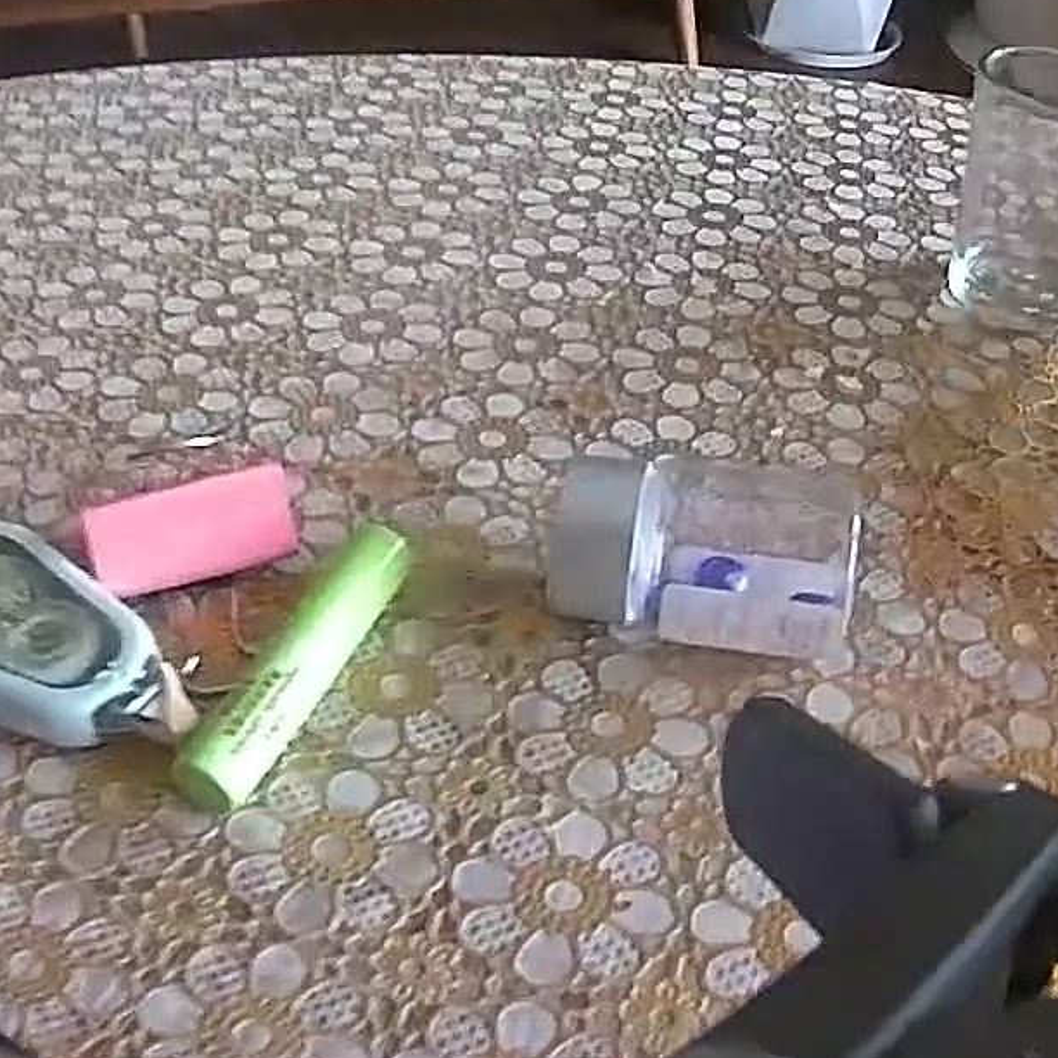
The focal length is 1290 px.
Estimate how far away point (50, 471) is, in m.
0.359
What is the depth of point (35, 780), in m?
0.273
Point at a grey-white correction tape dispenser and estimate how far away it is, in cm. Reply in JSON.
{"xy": [14, 631], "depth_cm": 29.4}
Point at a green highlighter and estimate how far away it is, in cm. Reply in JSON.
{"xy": [299, 661], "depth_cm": 27.6}
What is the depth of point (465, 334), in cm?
39.6
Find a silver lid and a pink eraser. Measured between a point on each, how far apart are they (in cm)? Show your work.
Silver lid: pixel (599, 541), depth ≈ 27.4 cm
Pink eraser: pixel (191, 528), depth ≈ 30.8 cm
Gap in the image plane ≈ 9.2 cm
Depth gap = 30.8 - 27.4 = 3.4 cm
Straight-line distance = sqrt(gap in the image plane^2 + depth gap^2) = sqrt(9.2^2 + 3.4^2) = 9.8 cm
